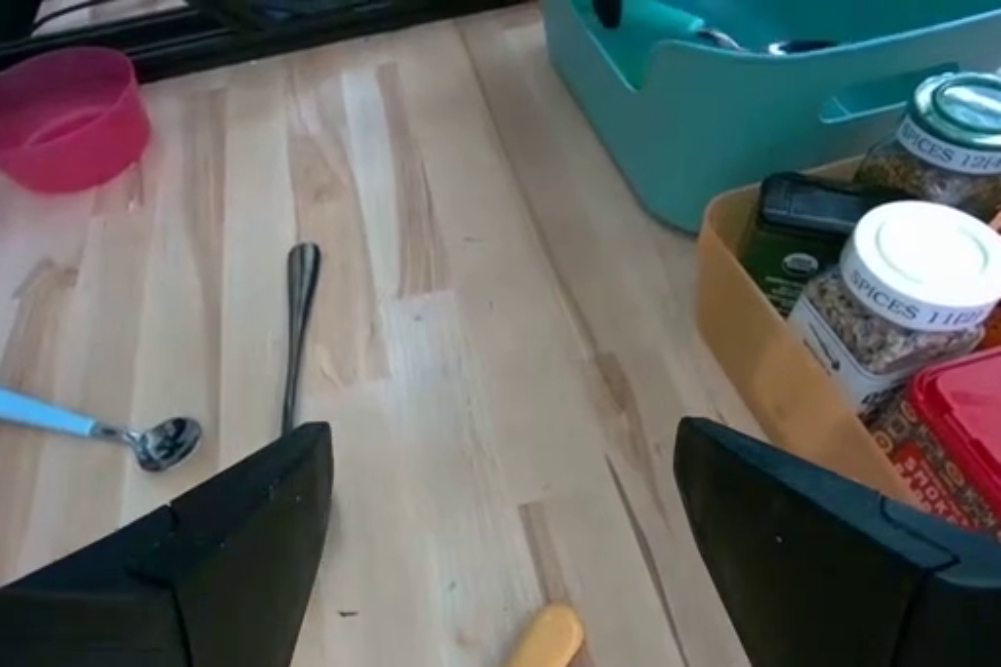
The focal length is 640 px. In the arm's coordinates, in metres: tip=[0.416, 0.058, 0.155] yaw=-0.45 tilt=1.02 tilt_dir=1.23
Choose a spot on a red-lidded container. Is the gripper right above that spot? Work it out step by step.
Red-lidded container: pixel (980, 435)
Spot straight below the gripper: (556, 653)
Offset right in the image ≈ 0.130 m
Offset up in the image ≈ 0.041 m
Image right, in the arm's axes = (cos(yaw), sin(yaw)) = (cos(-0.45), sin(-0.45)) = (0.900, -0.435)
Image up, in the arm's axes = (-sin(yaw), cos(yaw)) = (0.435, 0.900)
Move = offset right × image right + offset up × image up = 0.130 × (0.900, -0.435) + 0.041 × (0.435, 0.900) = (0.135, -0.020) m
Target = tip + move = (0.416, 0.058) + (0.135, -0.020) = (0.551, 0.038) m
Distance to move = √(0.135² + (-0.020)²) = 0.136 m
Lined up (within 0.02 m)? 0.136 ≥ 0.02, so no
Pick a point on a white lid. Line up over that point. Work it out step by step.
White lid: pixel (927, 264)
Spot straight below the gripper: (556, 653)
Offset right in the image ≈ 0.123 m
Offset up in the image ≈ 0.085 m
Image right, in the arm's axes = (cos(yaw), sin(yaw)) = (cos(-0.45), sin(-0.45)) = (0.900, -0.435)
Image up, in the arm's axes = (-sin(yaw), cos(yaw)) = (0.435, 0.900)
Move = offset right × image right + offset up × image up = 0.123 × (0.900, -0.435) + 0.085 × (0.435, 0.900) = (0.148, 0.023) m
Target = tip + move = (0.416, 0.058) + (0.148, 0.023) = (0.564, 0.081) m
Distance to move = √(0.148² + 0.023²) = 0.150 m
Lined up before moving (within 0.02 m)? 0.150 ≥ 0.02, so no
